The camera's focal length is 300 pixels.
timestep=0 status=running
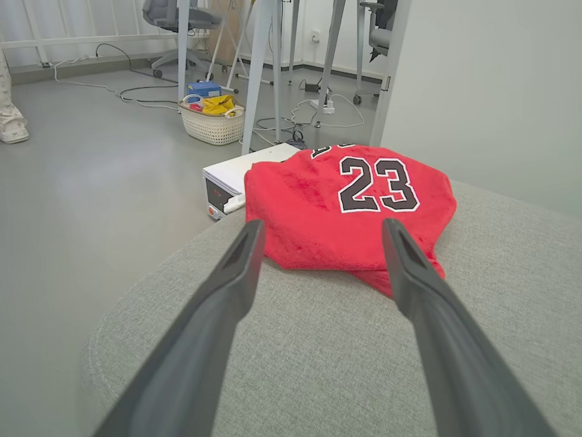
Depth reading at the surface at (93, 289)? 73.1 centimeters
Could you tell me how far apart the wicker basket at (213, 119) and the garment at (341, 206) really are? 114.0 centimeters
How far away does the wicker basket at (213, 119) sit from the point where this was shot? 129.9 centimeters
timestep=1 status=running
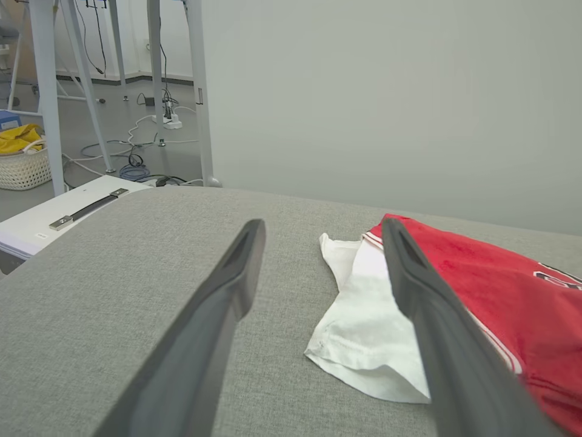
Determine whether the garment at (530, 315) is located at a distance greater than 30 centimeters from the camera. no
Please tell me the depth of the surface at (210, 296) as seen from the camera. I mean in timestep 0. 7.5 centimeters
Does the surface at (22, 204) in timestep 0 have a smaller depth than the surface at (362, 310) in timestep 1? no
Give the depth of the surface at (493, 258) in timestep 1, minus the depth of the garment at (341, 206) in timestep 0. -5.7 centimeters
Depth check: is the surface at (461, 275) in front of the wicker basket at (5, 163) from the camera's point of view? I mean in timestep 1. yes
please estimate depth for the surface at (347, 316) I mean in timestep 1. 23.5 centimeters
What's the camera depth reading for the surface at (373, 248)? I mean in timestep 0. 26.6 centimeters
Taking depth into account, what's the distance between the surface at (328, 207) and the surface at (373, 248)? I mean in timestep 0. 7.2 centimeters
